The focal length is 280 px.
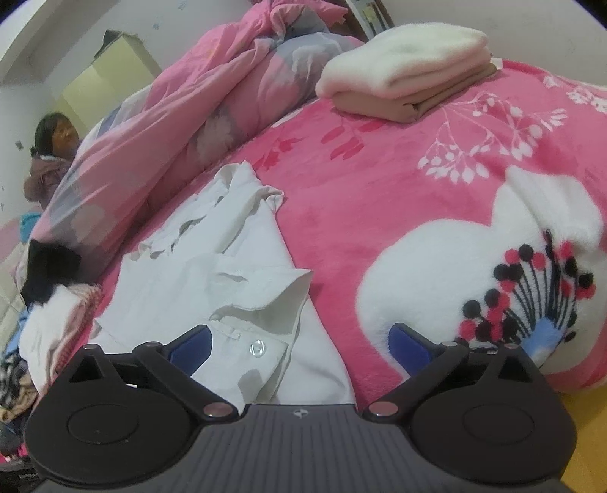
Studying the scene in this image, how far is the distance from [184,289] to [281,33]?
84.6 cm

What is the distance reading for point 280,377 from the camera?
165 mm

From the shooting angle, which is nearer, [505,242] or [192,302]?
[505,242]

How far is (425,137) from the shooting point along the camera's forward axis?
277mm

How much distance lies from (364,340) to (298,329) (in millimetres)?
44

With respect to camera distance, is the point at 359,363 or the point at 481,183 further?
the point at 481,183

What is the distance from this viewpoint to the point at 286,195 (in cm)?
35.5

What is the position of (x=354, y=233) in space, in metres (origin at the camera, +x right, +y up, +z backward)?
(0.043, 0.021, -0.227)

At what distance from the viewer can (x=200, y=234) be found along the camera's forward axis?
39.0 centimetres

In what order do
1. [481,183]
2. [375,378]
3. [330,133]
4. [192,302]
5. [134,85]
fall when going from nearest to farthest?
[375,378] → [481,183] → [192,302] → [330,133] → [134,85]

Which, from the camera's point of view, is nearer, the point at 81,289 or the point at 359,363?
the point at 359,363

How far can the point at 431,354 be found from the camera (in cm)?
9.5

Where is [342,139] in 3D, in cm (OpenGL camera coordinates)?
(6.2, 18.2, -40.5)

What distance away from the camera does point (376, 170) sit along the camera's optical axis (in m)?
0.282

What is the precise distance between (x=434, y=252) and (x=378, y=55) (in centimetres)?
31.1

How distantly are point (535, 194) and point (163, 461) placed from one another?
0.736 feet

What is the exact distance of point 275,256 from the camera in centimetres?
24.6

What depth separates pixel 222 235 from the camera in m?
0.335

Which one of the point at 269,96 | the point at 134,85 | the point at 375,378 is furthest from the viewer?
the point at 134,85

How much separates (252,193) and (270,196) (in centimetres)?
2.4

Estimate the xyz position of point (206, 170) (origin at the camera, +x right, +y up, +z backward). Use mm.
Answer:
(-264, 244, -727)

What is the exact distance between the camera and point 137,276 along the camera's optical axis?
469mm

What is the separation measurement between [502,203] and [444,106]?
225 millimetres
